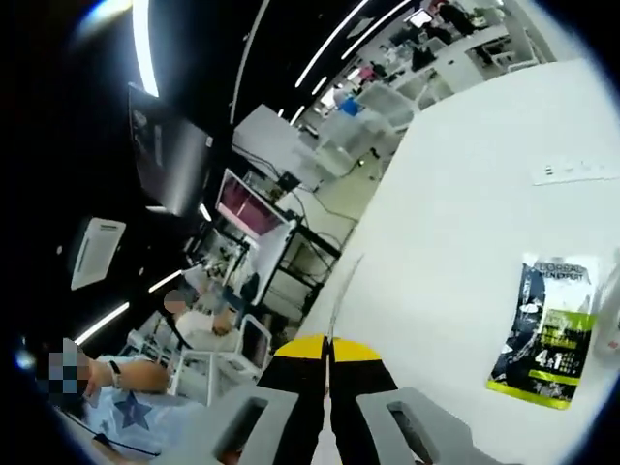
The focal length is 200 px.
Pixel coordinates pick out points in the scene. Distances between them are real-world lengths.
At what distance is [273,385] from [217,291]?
7.384ft

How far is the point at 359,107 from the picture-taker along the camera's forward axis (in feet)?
7.074

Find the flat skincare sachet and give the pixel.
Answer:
(549, 329)

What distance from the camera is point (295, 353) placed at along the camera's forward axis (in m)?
0.087

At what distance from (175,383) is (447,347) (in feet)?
10.488

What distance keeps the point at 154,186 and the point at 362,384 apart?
90.8cm

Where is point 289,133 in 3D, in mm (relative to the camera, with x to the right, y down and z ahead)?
(-748, -2400, 3988)

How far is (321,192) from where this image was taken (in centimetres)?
415.2

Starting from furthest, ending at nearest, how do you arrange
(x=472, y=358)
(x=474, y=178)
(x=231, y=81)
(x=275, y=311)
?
(x=231, y=81)
(x=275, y=311)
(x=474, y=178)
(x=472, y=358)

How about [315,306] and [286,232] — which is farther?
[286,232]

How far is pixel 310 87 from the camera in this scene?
13.539ft

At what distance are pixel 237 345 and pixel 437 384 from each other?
1.242 metres

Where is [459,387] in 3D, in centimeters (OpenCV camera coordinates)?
(15.0, 16.0, 14.4)

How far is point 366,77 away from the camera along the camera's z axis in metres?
3.873

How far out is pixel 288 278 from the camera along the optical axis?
1784mm

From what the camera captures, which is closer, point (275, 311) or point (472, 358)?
point (472, 358)

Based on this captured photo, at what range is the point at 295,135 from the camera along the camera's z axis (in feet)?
13.174

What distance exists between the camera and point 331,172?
3502 millimetres
